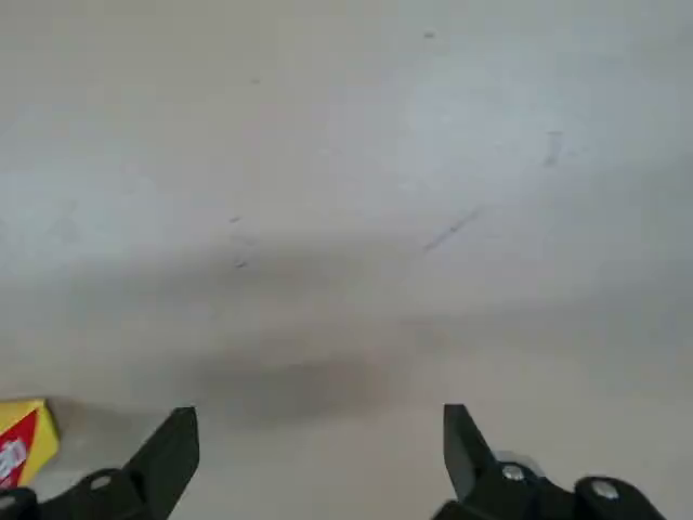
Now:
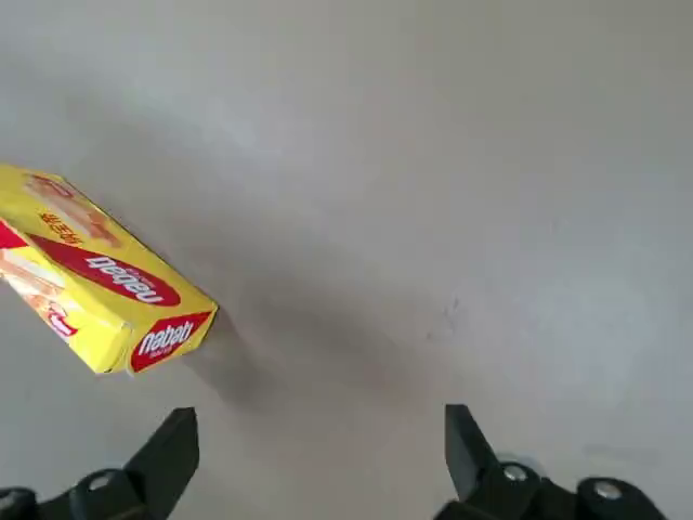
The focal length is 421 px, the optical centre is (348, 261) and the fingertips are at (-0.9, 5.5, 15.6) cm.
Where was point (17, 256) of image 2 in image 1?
out of view
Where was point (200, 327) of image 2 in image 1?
[37, 432]
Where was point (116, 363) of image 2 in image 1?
out of view
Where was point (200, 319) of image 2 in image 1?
[28, 426]
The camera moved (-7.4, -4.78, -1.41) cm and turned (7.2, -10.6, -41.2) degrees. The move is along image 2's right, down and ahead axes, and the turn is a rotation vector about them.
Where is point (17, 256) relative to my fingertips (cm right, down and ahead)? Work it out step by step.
Same point in image 1: out of view, so can't triangulate
Estimated depth ~ 25.3 cm
Right of the camera ~ -20.1 cm
Down from the camera ~ -0.4 cm
Offset = (right, down, depth) - fingertips = (-20.1, -0.4, 25.3) - (-0.9, 5.5, 15.6) = (-19.2, -5.9, 9.7) cm
Between the fingers? no
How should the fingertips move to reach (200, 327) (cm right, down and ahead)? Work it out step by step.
Same point in image 1: (37, 432)
Lens distortion: small
Corrected for the turn = (37, 432) rotated by (-7.2, 10.6, 41.2) degrees = (87, 263)
Disparity in x = 87 - 200 = -113 px
Pixels from centre = 87 - 348 = -261 px
Depth = (focal length * move right - pixels from centre * move ahead) / disparity = (421 * (-7.4) - (-261) * (-1.41)) / (-113) = (-3115.4 - 368.01) / (-113) = -3483.41 / (-113) = 30.8 cm
Right of the camera = (x - centre x) * depth / focal length = (200 - 348) * 30.8 / 421 = -10.8 cm
Down from the camera = (y - centre y) * depth / focal length = (327 - 261) * 30.8 / 421 = 4.8 cm
Offset = (right, down, depth) - fingertips = (-10.8, 4.8, 30.8) - (-0.9, 5.5, 15.6) = (-9.9, -0.7, 15.2) cm
Between the fingers? no
